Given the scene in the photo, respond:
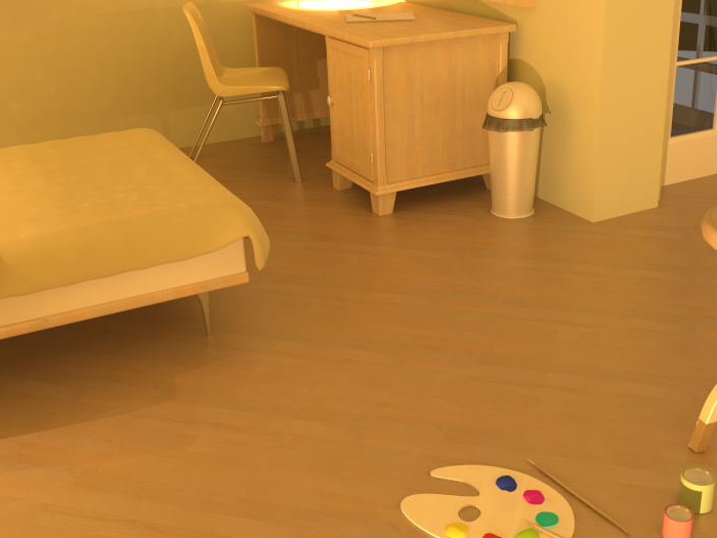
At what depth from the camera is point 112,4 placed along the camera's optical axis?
14.4 feet

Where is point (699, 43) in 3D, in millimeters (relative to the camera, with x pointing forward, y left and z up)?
(3764, -1448, 957)

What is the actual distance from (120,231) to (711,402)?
5.18 feet

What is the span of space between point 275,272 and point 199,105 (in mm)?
1825

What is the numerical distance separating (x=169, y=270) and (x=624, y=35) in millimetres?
1889

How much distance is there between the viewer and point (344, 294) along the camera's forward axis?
3039 mm

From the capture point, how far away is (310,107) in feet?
15.9

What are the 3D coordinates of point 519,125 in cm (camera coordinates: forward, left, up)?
(345, -62, 55)

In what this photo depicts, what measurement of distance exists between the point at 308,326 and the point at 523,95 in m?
1.30

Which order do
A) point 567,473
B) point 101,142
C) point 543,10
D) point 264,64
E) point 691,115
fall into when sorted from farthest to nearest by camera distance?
point 264,64 > point 691,115 > point 543,10 > point 101,142 > point 567,473

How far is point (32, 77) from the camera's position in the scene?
14.2 ft

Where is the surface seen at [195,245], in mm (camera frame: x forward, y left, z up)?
(2568, 457, 67)

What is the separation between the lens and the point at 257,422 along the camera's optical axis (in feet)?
7.73

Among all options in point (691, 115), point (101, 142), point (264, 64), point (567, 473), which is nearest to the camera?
point (567, 473)

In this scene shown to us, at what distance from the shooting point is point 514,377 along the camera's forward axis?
8.20ft

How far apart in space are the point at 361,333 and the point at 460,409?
51 centimetres

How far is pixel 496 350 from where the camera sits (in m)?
2.64

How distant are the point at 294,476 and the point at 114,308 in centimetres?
78

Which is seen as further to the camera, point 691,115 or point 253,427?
point 691,115

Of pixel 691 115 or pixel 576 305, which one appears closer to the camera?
pixel 576 305

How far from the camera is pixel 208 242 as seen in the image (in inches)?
101

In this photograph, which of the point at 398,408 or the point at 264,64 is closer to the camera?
the point at 398,408

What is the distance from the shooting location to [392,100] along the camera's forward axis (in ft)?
11.8
